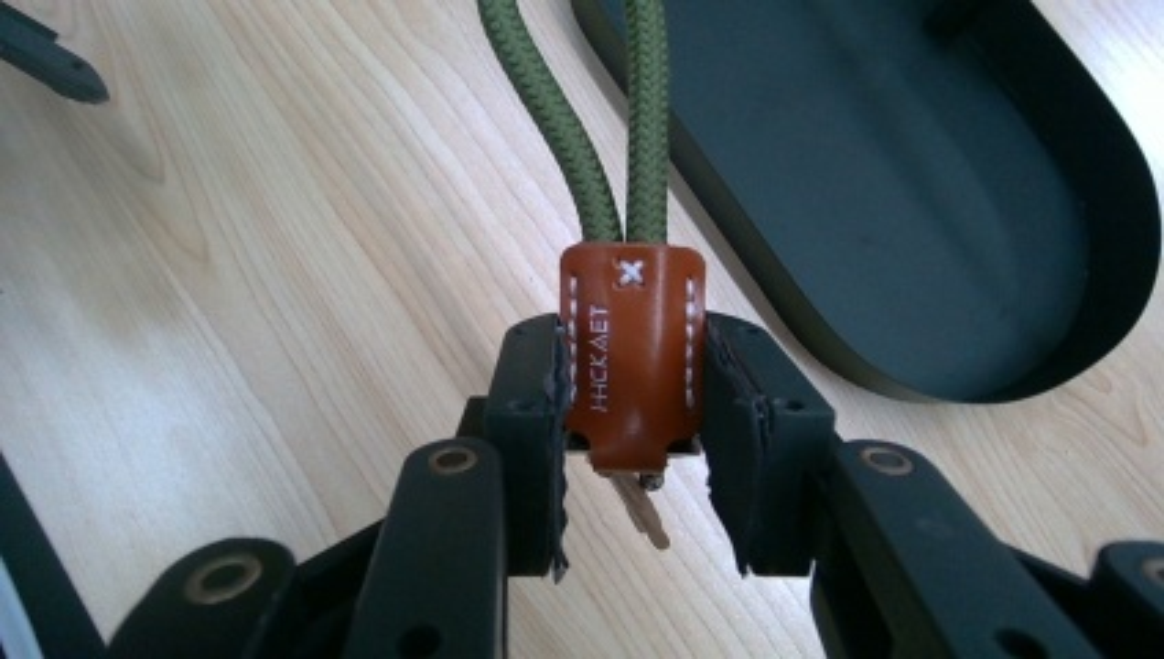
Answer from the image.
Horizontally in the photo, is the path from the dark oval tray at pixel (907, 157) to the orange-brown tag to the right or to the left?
left
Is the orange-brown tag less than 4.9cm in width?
yes
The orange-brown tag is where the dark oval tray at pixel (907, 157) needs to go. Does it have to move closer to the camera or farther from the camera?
closer
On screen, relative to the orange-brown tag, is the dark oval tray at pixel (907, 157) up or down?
up
